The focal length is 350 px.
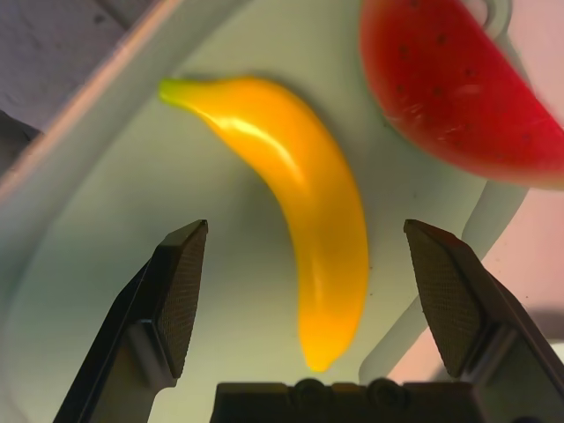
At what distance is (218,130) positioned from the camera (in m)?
0.149

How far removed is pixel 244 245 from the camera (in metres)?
0.168

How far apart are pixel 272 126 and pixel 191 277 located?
7.5 cm

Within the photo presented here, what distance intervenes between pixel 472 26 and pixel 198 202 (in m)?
0.151

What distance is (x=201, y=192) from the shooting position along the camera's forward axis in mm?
156

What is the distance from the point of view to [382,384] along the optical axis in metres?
0.063

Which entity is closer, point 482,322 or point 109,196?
point 482,322

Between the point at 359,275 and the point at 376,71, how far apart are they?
3.99 inches

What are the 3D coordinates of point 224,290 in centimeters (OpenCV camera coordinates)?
(-2.6, 3.9, 17.1)

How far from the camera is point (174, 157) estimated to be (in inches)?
5.91

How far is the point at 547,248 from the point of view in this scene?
0.222 metres

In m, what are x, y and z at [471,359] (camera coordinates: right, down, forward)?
(0.045, 0.035, 0.080)

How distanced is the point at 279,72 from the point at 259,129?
31mm

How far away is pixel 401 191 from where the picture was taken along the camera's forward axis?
0.187 meters

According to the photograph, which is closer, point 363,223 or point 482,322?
point 482,322

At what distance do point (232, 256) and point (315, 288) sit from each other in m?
0.045

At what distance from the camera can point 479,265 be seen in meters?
0.090

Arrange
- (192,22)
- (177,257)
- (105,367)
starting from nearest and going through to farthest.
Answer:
(105,367), (177,257), (192,22)

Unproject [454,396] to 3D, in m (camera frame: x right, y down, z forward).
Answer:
(0.032, 0.033, 0.062)

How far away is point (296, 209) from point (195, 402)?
0.117 metres

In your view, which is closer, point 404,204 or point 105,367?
point 105,367

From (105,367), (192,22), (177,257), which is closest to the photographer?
(105,367)

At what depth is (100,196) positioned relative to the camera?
0.146m
